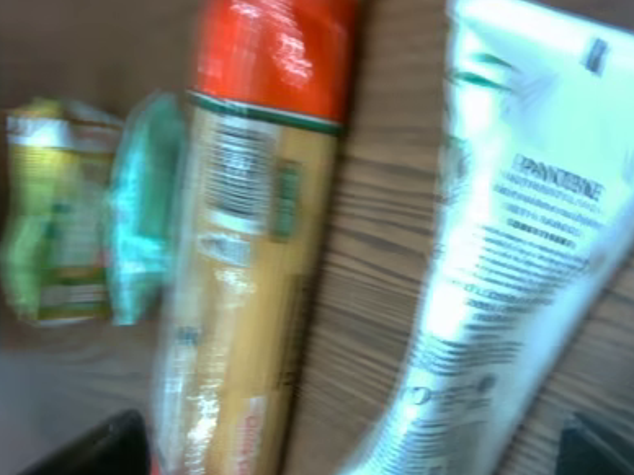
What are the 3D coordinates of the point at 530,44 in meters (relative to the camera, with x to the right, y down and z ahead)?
(0.054, -0.048, 0.130)

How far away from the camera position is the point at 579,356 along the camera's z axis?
165 millimetres

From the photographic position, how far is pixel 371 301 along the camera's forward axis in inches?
8.79

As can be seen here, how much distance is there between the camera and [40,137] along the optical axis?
12.76 inches

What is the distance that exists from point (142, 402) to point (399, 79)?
0.887 feet

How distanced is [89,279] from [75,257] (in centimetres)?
2.0

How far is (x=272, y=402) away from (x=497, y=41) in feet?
0.58

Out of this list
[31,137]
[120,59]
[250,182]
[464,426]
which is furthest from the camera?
[120,59]

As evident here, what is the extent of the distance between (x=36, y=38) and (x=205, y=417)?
37.1 cm

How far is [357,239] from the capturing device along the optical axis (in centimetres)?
22.7

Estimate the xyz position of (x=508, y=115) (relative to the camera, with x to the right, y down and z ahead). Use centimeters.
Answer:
(4.8, -3.1, 13.1)

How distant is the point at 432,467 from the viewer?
0.495 feet

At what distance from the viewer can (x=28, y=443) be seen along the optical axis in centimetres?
49.7

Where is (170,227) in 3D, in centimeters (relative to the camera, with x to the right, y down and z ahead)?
(-6.8, -0.5, 25.5)

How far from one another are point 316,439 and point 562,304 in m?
0.15

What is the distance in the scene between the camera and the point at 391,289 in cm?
21.6

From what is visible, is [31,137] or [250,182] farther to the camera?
[31,137]

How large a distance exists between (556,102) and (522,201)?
26mm

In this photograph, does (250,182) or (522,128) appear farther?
(250,182)

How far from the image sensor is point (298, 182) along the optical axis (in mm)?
219

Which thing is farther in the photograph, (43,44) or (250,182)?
(43,44)

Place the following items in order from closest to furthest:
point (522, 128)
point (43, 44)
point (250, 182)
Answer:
point (522, 128), point (250, 182), point (43, 44)

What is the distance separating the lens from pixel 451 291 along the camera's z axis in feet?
0.45
